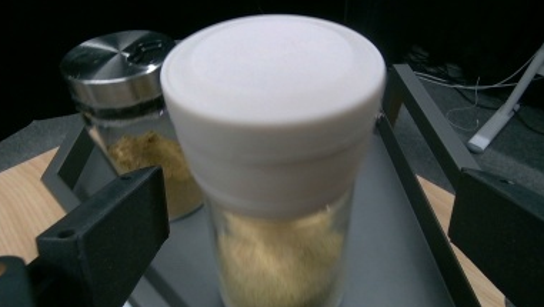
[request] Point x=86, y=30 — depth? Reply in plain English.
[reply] The camera is separated from point x=86, y=30 by 104.4 cm.
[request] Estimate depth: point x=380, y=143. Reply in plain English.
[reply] Relative to the camera, point x=380, y=143 sits at a depth of 32.1 cm.
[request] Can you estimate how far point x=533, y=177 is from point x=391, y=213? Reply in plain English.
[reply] A straight line from point x=391, y=213 to point x=533, y=177 would be 142.9 cm long.
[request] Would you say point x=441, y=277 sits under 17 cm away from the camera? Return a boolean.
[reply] False
